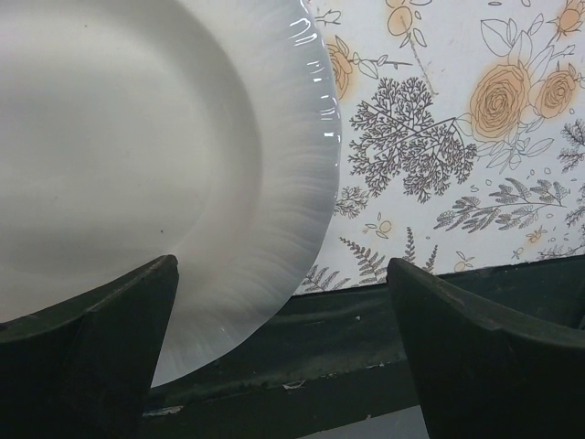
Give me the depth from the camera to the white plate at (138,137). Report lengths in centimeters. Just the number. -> 13.3
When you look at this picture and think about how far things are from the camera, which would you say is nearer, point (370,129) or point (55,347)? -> point (55,347)
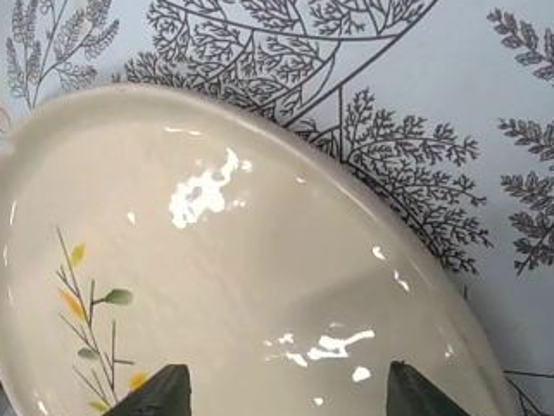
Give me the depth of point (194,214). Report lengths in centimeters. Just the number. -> 18.8
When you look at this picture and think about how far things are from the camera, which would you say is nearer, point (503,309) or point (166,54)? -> point (503,309)
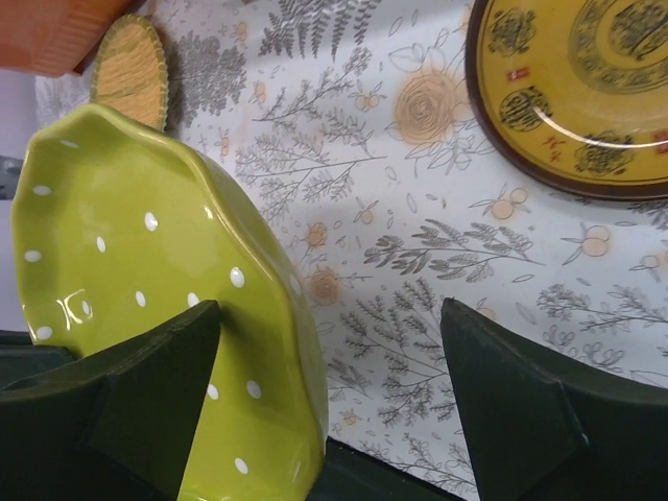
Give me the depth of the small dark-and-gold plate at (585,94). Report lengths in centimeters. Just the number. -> 19.0
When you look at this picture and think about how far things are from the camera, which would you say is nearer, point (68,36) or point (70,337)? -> point (70,337)
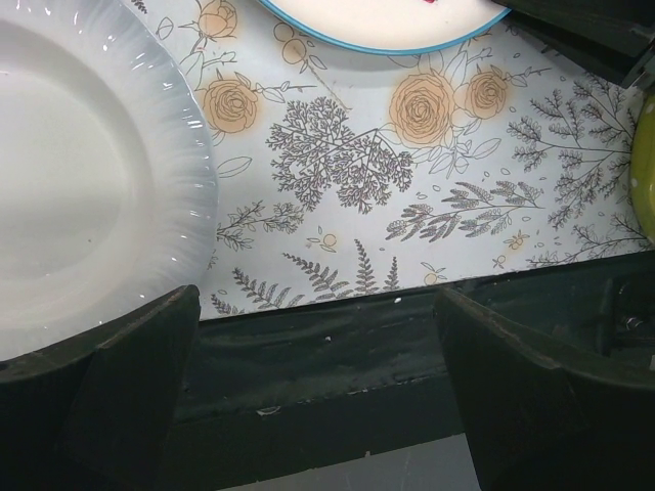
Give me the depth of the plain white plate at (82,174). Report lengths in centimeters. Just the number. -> 18.6
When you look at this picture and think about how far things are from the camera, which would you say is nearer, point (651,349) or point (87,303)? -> point (87,303)
